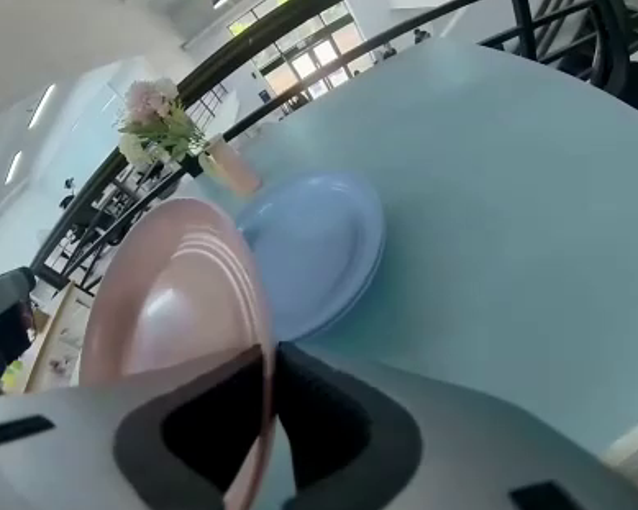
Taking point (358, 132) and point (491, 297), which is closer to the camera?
point (491, 297)

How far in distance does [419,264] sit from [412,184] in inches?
4.45

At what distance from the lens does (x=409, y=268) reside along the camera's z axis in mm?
242

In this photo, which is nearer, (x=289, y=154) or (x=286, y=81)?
(x=289, y=154)

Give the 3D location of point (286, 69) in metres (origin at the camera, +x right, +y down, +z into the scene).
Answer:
(-0.859, -5.875, 6.513)

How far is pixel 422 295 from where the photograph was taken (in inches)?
8.74

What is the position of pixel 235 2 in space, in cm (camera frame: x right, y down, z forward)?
(-192.8, -663.3, 426.6)

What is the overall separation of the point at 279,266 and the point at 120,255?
0.598 feet

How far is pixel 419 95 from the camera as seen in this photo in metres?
0.395

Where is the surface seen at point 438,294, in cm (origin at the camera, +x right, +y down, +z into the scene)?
(10.6, 3.6, 21.6)

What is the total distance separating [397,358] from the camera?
20.2cm

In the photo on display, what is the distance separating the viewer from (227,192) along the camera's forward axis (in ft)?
1.772

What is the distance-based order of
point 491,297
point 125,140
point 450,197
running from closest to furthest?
point 491,297, point 450,197, point 125,140

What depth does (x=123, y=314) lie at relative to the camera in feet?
0.575

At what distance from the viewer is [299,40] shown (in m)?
5.884

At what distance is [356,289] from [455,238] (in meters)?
0.113

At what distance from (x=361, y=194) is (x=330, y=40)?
28.727 ft

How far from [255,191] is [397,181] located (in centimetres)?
28.7

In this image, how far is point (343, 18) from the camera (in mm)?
5598

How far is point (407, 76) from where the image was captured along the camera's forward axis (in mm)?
457

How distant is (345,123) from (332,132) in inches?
1.26

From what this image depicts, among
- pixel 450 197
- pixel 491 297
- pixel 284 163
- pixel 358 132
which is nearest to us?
pixel 491 297

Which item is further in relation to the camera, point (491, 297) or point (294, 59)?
point (294, 59)
